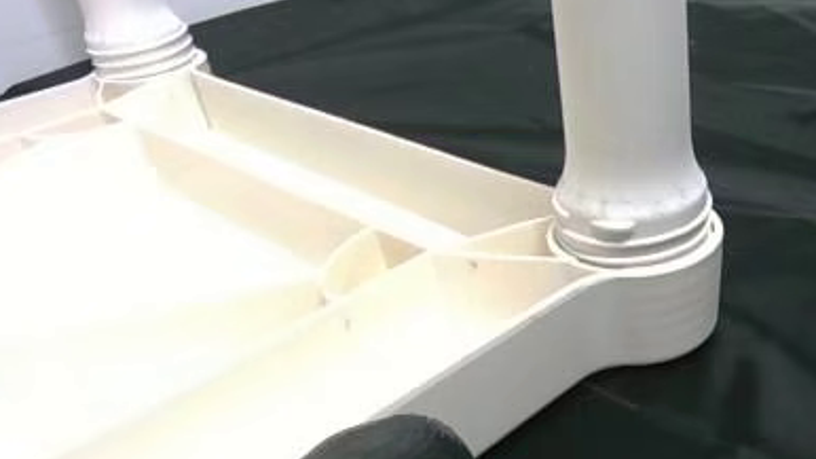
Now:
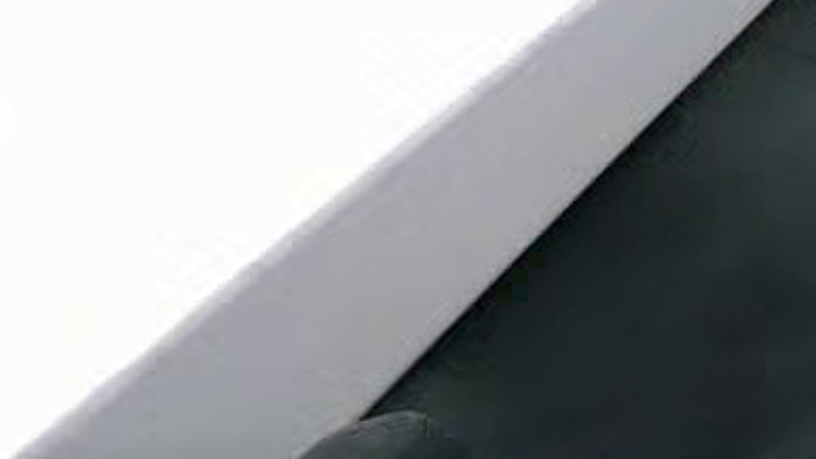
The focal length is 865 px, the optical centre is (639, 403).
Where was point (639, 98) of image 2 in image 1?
out of view
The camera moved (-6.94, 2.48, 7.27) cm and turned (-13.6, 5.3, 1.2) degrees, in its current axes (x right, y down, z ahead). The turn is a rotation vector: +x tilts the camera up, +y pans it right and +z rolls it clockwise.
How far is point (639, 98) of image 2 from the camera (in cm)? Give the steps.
Same point in image 1: out of view, so can't triangulate
Estimated depth ≈ 13.3 cm
